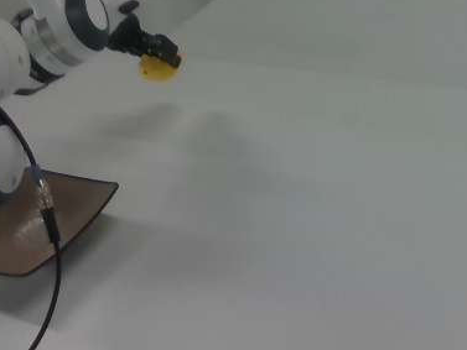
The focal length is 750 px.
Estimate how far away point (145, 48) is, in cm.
130.7
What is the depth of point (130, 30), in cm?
125.0
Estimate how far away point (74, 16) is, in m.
1.07
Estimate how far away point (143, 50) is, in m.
1.30
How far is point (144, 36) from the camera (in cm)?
128.3
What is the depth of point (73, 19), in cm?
106.4
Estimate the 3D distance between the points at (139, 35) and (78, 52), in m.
0.20
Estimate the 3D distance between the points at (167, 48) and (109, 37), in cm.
10.6
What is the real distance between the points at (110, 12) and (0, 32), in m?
0.34
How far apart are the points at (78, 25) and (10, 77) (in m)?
0.22
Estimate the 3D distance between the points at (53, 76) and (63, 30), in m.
0.08
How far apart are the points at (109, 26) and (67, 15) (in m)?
0.14
